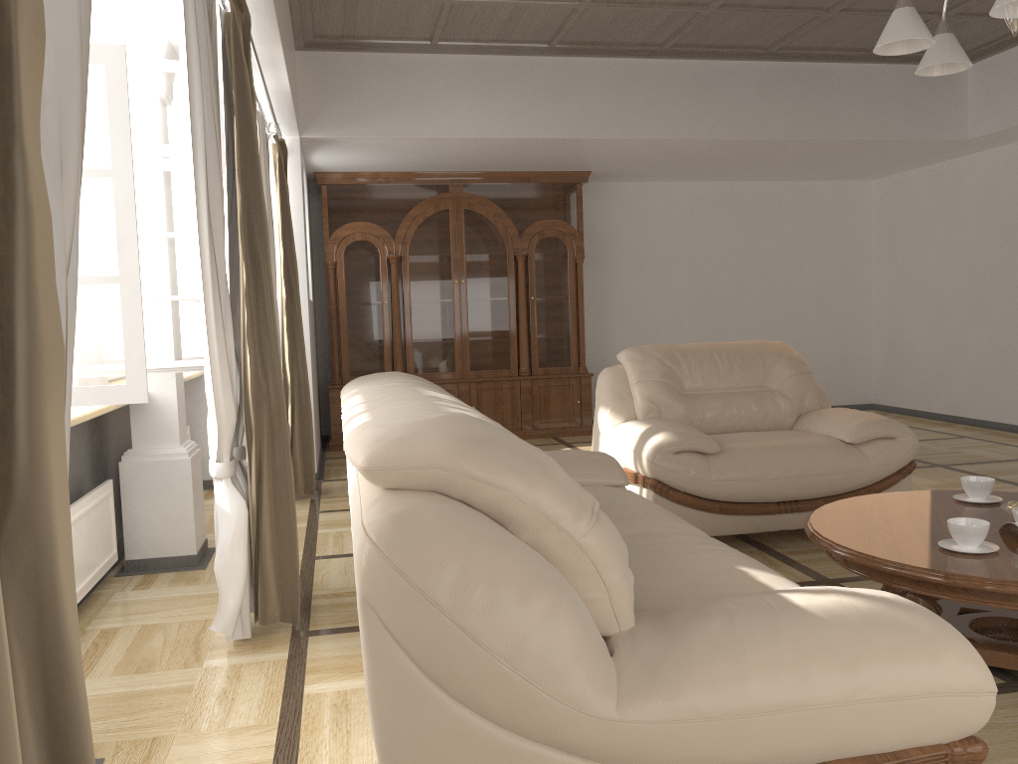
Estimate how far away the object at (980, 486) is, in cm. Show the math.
Opposite edges: (960, 481), (995, 481)
Real span ≈ 11.6 cm
Span in the image = 995 - 960 = 35 px
Focal length ≈ 880 px
Depth = focal length × real span / span in the image = 880 × 11.6 / 35 = 291.7 cm
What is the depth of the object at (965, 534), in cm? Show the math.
Opposite edges: (948, 529), (989, 529)
Real span ≈ 11.1 cm
Span in the image = 989 - 948 = 41 px
Depth = focal length × real span / span in the image = 880 × 11.1 / 41 = 238.2 cm
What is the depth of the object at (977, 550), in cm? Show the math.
Opposite edges: (937, 544), (999, 548)
Real span ≈ 16.9 cm
Span in the image = √((999 - 937)² + (548 - 544)²) = 62 px
Depth = focal length × real span / span in the image = 880 × 16.9 / 62 = 239.9 cm
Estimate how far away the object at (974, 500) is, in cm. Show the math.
Opposite edges: (952, 496), (1002, 500)
Real span ≈ 16.9 cm
Span in the image = √((1002 - 952)² + (500 - 496)²) = 50 px
Depth = focal length × real span / span in the image = 880 × 16.9 / 50 = 297.4 cm
